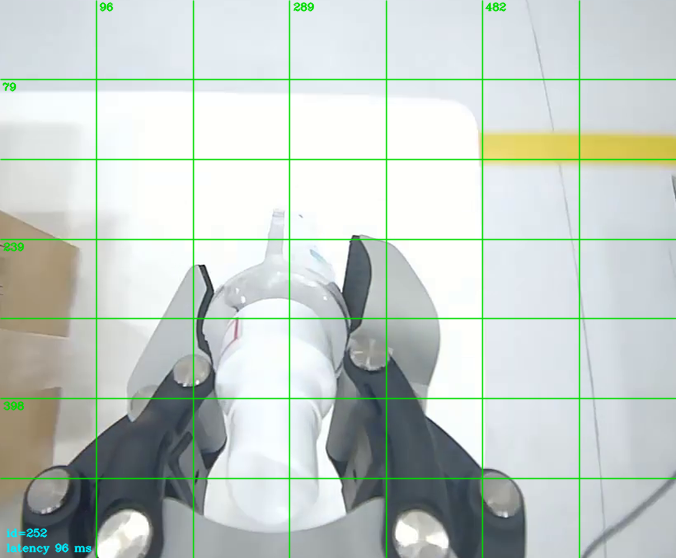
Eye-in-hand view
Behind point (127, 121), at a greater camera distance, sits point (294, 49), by 730 millimeters.
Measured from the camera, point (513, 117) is 1167 millimeters away.
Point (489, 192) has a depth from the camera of 1101 millimeters.
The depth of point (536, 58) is 1210 millimeters.
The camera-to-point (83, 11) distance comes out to 1106 millimeters.
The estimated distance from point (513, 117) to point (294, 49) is 677 millimeters.
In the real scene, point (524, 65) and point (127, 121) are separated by 1218 millimeters, point to point.
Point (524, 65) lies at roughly 1201 millimeters from the camera.
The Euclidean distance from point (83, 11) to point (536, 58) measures 1438 millimeters.
